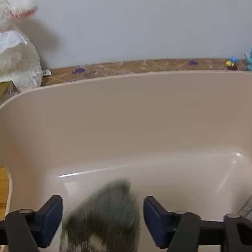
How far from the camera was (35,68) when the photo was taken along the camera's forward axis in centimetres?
40.9

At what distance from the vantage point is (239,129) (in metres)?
0.276

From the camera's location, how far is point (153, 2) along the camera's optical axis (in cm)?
43.9

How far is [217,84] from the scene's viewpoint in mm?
241

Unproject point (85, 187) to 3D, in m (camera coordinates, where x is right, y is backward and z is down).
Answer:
(-0.044, -0.262, 0.068)

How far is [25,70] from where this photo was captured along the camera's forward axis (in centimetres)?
37.9

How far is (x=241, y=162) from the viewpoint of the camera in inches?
11.16

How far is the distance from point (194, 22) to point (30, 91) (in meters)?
0.407

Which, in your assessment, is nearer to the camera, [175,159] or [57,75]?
[175,159]

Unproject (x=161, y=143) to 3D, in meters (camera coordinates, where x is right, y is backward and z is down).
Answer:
(0.041, -0.276, 0.019)

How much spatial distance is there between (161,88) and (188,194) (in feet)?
0.388

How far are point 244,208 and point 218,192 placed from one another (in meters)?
0.037

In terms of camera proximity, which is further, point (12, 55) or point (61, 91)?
point (12, 55)

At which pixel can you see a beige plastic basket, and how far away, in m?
(155, 99), 0.242 m

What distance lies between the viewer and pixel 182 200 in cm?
24.9

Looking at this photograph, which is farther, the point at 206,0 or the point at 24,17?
the point at 206,0

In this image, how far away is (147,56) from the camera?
0.513 m
